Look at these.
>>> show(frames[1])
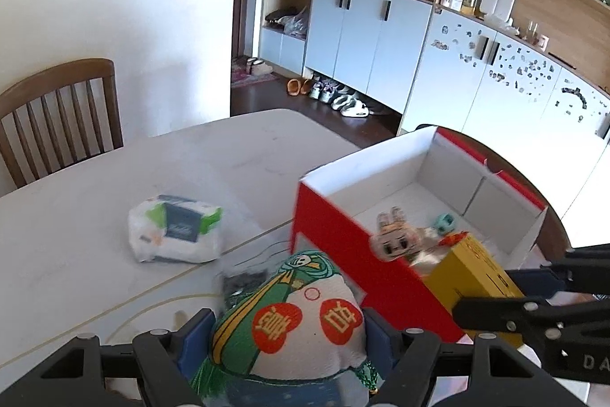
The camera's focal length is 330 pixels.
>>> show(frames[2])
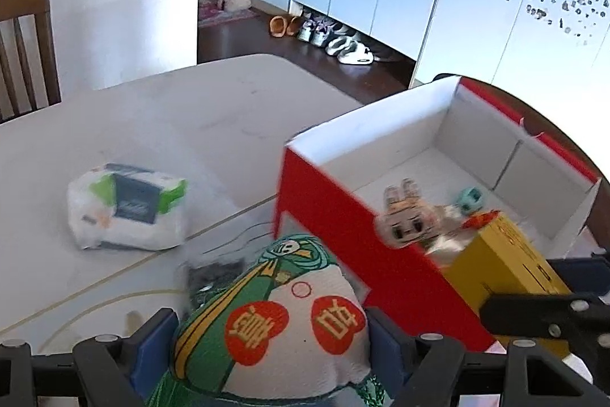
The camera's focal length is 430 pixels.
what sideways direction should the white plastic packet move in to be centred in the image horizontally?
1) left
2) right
2)
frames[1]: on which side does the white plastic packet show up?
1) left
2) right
1)
